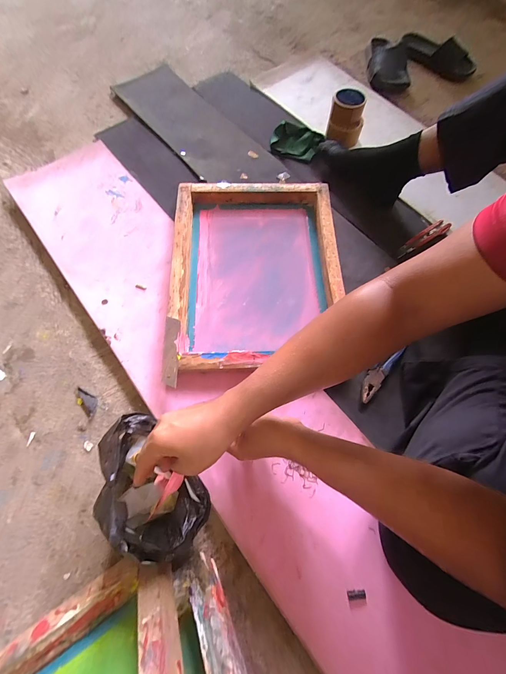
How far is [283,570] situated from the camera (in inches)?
16.36

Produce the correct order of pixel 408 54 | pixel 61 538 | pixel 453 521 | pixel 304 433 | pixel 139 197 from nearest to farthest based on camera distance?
pixel 453 521, pixel 304 433, pixel 61 538, pixel 139 197, pixel 408 54

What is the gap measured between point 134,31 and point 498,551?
1516 millimetres

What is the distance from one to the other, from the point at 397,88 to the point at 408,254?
58.8 cm

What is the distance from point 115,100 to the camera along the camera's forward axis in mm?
835

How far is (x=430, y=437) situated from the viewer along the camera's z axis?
419 millimetres

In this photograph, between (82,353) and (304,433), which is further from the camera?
(82,353)

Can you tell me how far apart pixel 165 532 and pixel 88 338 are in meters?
0.39

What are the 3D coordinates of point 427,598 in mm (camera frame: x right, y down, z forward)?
(216, 324, 342)

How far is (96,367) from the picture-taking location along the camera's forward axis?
21.44 inches

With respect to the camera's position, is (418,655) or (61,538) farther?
(61,538)

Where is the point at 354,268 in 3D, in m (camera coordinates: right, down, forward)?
(0.225, -0.152, 0.613)

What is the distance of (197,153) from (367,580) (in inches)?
38.79

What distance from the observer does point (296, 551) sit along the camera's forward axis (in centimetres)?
42.6

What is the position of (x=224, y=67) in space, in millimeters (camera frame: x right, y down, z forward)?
(-101, -963, 986)

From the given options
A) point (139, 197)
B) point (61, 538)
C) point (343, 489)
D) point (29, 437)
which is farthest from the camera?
point (139, 197)

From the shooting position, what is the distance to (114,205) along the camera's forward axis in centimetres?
67.2

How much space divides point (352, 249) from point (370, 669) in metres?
0.70

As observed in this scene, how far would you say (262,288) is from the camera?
1.981 ft

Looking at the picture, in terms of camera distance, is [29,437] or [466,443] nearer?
[466,443]

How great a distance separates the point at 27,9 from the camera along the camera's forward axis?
967 mm

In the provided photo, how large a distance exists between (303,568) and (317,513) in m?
0.08

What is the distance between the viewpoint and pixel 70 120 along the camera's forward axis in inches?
31.27
